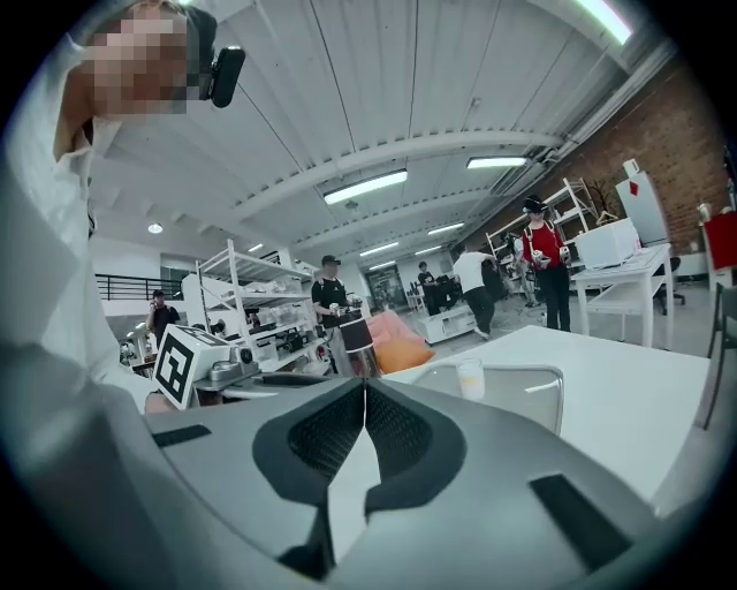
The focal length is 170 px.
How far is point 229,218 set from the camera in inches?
79.06

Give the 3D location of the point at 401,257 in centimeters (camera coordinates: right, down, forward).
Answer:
(95.8, -102.0, 497.1)

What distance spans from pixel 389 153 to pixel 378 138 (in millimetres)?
238

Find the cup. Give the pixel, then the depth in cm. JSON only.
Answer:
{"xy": [469, 378], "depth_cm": 29.7}

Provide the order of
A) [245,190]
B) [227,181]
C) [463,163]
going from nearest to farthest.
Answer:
[227,181], [245,190], [463,163]

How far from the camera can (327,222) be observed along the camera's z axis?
11.679 ft

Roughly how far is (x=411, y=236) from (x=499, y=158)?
10.007 feet

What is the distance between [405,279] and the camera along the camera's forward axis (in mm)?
4950

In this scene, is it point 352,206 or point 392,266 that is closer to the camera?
point 352,206

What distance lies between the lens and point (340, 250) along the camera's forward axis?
485.7cm

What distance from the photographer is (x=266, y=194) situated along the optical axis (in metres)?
2.013

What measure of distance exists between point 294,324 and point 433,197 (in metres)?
3.880

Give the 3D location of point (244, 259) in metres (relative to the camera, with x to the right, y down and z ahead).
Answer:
(-1.345, -0.356, 1.653)

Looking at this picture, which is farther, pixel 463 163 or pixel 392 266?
pixel 392 266

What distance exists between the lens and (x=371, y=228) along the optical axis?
4.292m

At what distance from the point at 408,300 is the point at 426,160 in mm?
3394

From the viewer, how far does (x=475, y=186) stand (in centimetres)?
334.2

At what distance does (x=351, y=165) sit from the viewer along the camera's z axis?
1.882 m
